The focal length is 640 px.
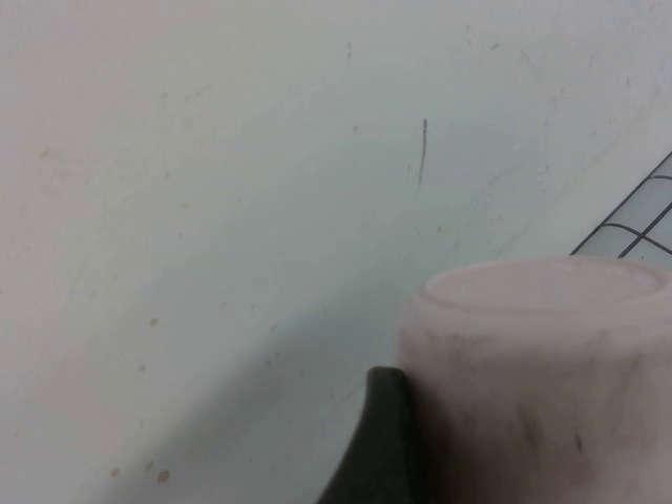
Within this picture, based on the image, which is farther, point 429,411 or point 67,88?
point 67,88

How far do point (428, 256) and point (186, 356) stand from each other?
0.394 feet

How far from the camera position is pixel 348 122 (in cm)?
21.6

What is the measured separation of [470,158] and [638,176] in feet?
0.62

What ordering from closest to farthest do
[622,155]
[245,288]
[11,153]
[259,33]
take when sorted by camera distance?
[11,153] < [259,33] < [245,288] < [622,155]

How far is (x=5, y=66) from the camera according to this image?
0.461 ft

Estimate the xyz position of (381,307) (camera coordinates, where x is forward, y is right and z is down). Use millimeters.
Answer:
(272, 18, 21)

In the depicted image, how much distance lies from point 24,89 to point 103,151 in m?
0.02

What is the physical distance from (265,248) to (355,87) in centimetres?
6.1

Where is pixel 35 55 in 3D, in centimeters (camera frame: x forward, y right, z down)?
(14.3, -6.8, -4.5)

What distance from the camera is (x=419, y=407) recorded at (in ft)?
0.32

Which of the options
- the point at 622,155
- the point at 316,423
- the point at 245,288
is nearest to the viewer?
the point at 245,288

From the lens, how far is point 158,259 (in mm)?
185

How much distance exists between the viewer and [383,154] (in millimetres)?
235

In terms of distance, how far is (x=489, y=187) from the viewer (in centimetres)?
29.5

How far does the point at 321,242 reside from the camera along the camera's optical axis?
0.755 ft

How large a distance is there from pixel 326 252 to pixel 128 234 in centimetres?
7.9

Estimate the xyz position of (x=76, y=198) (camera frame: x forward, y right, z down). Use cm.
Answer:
(16.2, -6.6, -1.5)

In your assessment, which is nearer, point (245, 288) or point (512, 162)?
point (245, 288)

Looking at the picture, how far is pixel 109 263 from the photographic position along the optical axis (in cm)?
17.5

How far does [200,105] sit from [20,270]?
0.205 ft

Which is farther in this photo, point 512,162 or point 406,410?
point 512,162

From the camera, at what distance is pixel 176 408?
8.43 inches
